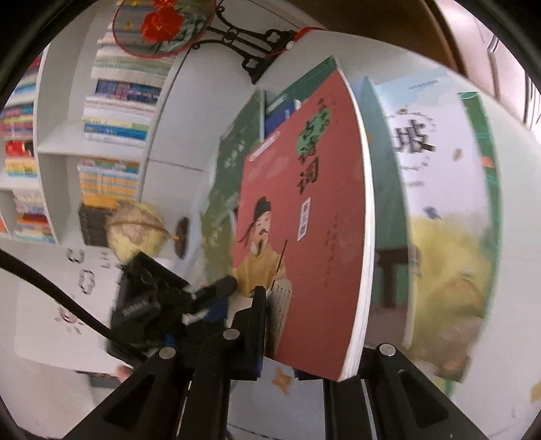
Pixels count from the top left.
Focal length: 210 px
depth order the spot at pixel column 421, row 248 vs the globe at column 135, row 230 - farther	globe at column 135, row 230
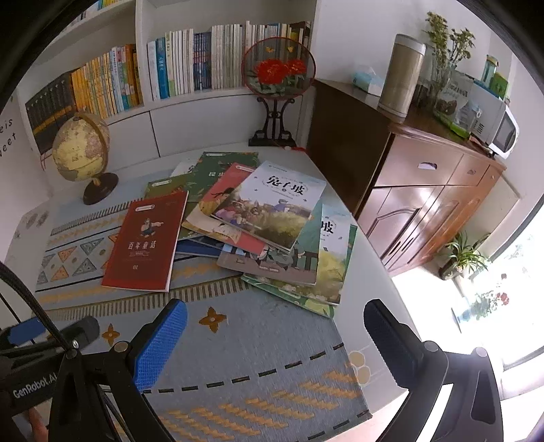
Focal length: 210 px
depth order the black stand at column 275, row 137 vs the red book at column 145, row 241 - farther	black stand
